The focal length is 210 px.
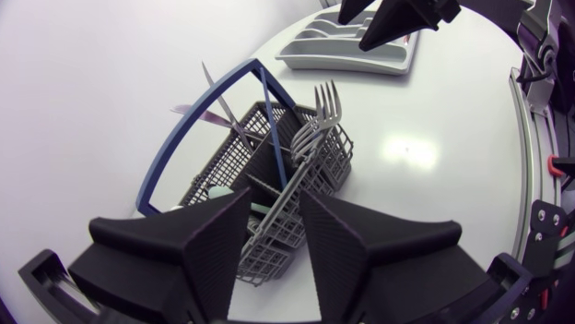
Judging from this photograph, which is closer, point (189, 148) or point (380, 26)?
point (380, 26)

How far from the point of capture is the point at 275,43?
73.3 cm

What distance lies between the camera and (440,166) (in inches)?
9.78

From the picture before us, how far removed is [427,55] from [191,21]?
2.443 ft

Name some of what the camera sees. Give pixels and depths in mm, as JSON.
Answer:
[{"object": "organizer", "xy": [349, 42], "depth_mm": 434}, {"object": "basket", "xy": [267, 171], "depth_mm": 278}]

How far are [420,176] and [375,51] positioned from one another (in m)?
0.319

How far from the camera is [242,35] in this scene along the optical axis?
74.0 centimetres

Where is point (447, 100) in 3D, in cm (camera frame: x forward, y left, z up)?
(28.6, -29.4, 10.4)

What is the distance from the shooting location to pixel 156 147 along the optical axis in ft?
1.995

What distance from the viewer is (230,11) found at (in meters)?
0.660

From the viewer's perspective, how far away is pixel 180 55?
1.908 ft

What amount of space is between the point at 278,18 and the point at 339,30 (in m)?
0.466

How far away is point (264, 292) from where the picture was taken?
0.272 meters

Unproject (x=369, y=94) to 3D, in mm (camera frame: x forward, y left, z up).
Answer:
(382, -165, 132)

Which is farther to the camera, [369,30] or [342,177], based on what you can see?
[342,177]

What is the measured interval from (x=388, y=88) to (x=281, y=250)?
351 mm

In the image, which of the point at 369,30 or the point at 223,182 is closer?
the point at 369,30

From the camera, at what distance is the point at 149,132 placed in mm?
578
